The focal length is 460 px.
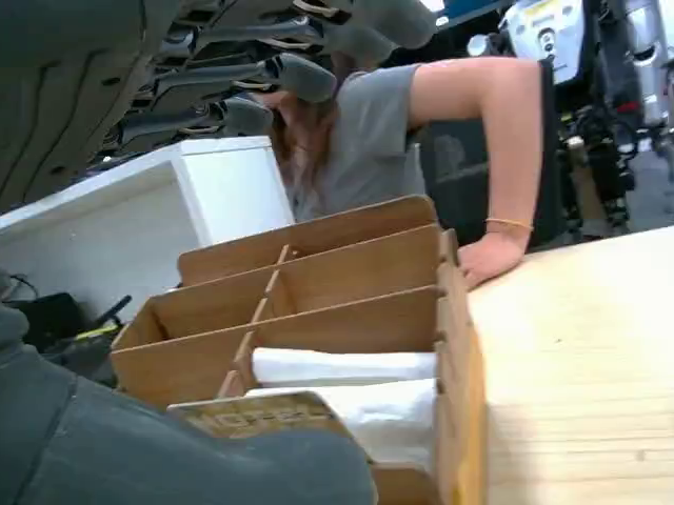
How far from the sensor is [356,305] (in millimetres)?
212

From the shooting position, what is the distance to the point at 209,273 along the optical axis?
30.0 cm

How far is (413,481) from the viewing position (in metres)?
0.14

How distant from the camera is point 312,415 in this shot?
127 mm

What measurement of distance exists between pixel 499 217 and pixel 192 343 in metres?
0.43

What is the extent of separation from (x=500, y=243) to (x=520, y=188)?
2.84 inches

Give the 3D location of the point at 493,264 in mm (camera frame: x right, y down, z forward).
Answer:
(181, 14, 535)

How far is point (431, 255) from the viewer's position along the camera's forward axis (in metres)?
0.25

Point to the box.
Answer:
(350,274)

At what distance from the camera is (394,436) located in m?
0.17

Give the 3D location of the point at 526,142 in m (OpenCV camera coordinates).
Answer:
(0.228, -0.133, 0.559)

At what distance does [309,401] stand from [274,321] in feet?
0.33

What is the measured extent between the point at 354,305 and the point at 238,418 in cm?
9.1

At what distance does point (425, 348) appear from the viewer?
211 millimetres

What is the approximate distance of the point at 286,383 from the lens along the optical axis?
0.21 m
